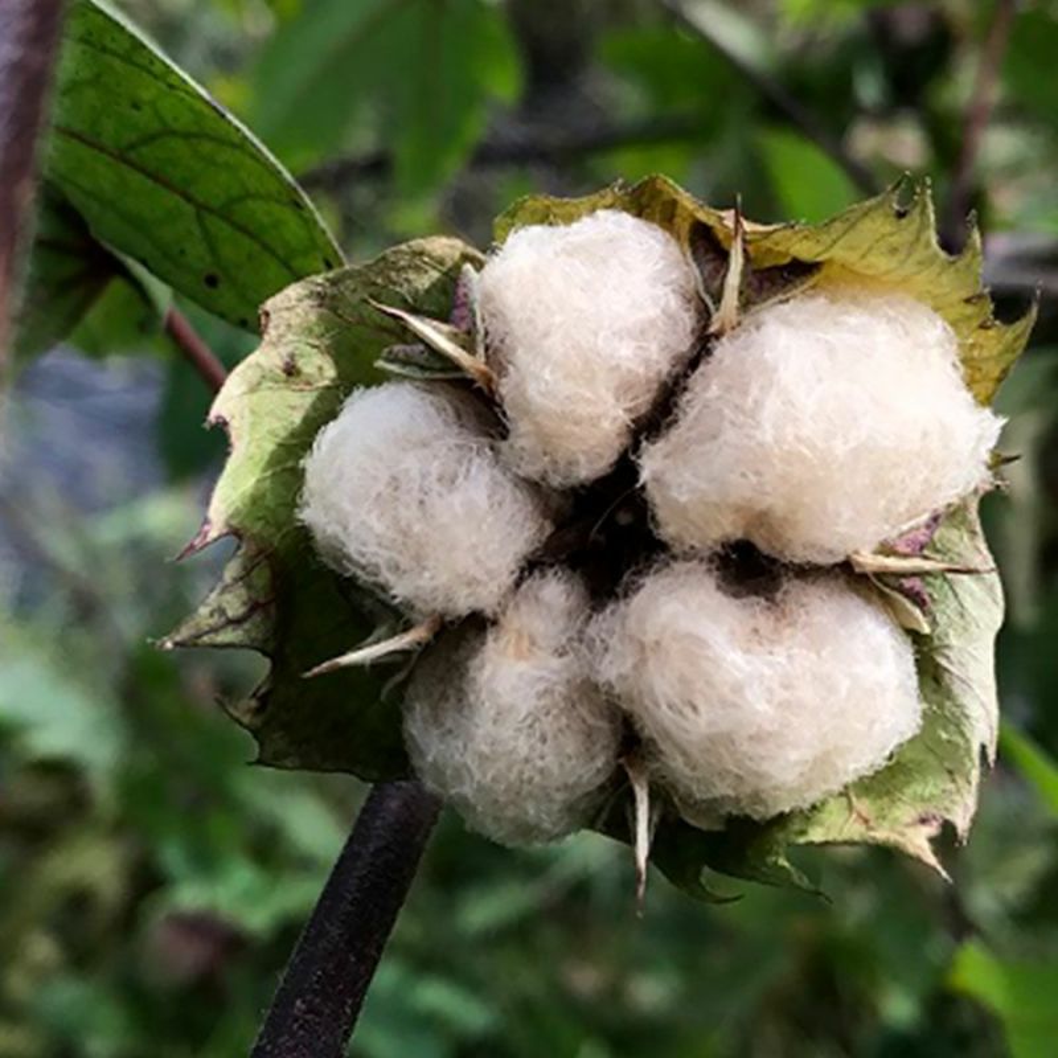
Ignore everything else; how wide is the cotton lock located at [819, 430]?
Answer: Close to 25 mm.
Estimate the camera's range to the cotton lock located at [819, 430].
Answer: It's 253 mm away.
